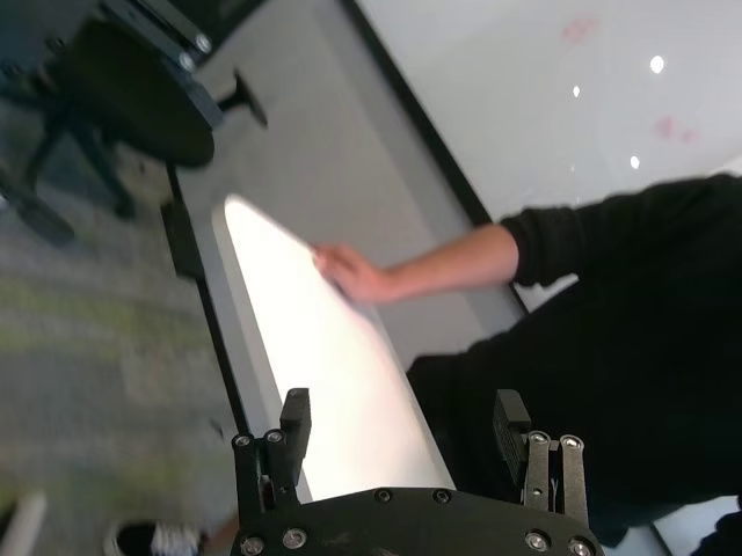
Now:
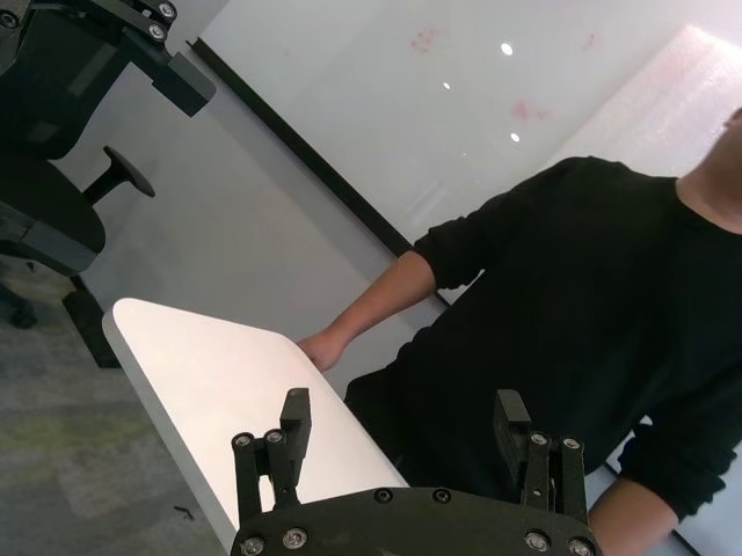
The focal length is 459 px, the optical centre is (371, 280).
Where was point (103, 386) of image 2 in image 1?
[176, 293]
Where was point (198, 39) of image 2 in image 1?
out of view
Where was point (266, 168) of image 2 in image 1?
[377, 127]
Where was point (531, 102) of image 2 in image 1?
[679, 121]
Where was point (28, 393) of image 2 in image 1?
[113, 279]
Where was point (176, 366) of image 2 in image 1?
[267, 280]
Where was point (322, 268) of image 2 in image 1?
[407, 239]
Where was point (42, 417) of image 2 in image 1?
[120, 304]
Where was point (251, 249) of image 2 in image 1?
[342, 202]
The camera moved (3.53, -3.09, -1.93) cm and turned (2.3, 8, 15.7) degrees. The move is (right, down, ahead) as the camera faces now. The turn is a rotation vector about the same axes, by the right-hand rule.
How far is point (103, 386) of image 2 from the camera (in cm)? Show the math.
Match in image 1: (176, 293)
Lens distortion: small
Without the rotation = (176, 293) rotated by (-2.3, -8, -15.7) degrees = (109, 378)
Shift in y = 378 - 386 = -8 px, too small to triangulate
Depth ≈ 150.2 cm
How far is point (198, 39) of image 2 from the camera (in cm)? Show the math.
Match in image 1: out of view, so can't triangulate
Depth ≈ 178.6 cm
